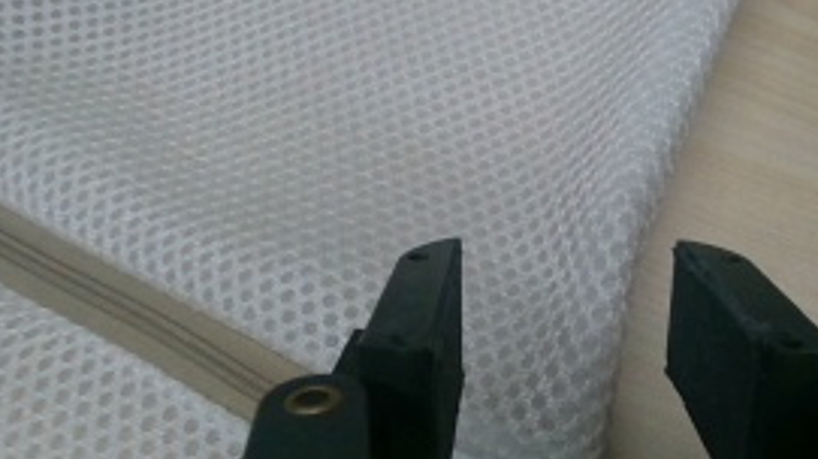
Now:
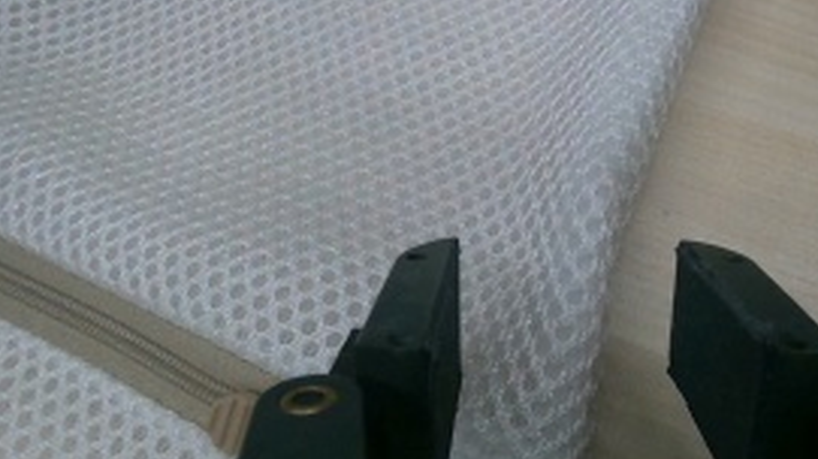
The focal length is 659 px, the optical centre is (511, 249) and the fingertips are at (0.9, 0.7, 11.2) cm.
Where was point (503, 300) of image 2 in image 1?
[533, 314]
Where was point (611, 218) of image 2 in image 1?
[632, 244]
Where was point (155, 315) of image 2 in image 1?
[188, 306]
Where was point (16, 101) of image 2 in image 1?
[61, 105]
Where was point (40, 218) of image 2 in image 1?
[83, 214]
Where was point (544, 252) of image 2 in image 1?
[571, 272]
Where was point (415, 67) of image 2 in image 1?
[448, 98]
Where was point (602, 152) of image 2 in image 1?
[624, 184]
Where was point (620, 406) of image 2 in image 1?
[632, 416]
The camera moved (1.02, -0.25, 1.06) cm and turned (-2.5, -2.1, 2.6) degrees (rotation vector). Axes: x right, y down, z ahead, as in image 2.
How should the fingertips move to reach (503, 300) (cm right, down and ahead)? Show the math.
Match in image 1: (533, 314)
Lens distortion: small
With the camera's turn undone = (533, 314) rotated by (2.5, 2.1, -2.6) degrees = (559, 284)
Shift in x = 559 − 503 = 56 px
Pixels from centre = 559 − 511 = 48 px
Depth = (focal length × move right − pixels from centre × move ahead) / shift = (659 × 1.02 − 48 × 1.06) / 56 = (672.18 − 50.88) / 56 = 621.3 / 56 = 11.1 cm
Right of the camera = (x − centre x) × depth / focal length = (503 − 511) × 11.1 / 659 = -0.1 cm
Down from the camera = (y − centre y) × depth / focal length = (300 − 249) × 11.1 / 659 = 0.9 cm
From the fingertips = (right, down, depth) − fingertips = (-0.1, 0.9, 11.1) − (0.9, 0.7, 11.2) = (-1.0, 0.2, -0.1) cm
Would the fingertips close on that exact spot? yes
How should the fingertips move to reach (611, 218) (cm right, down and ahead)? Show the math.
Match in image 1: (632, 244)
Lens distortion: small
With the camera's turn undone = (632, 244) rotated by (2.5, 2.1, -2.6) degrees = (656, 209)
Shift in x = 656 − 611 = 45 px
Pixels from centre = 656 − 511 = 145 px
Depth = (focal length × move right − pixels from centre × move ahead) / shift = (659 × 1.02 − 145 × 1.06) / 45 = (672.18 − 153.7) / 45 = 518.48 / 45 = 11.5 cm
Right of the camera = (x − centre x) × depth / focal length = (611 − 511) × 11.5 / 659 = 1.7 cm
Down from the camera = (y − centre y) × depth / focal length = (218 − 249) × 11.5 / 659 = -0.5 cm
From the fingertips = (right, down, depth) − fingertips = (1.7, -0.5, 11.5) − (0.9, 0.7, 11.2) = (0.8, -1.2, 0.3) cm
Would the fingertips close on that exact spot? maybe
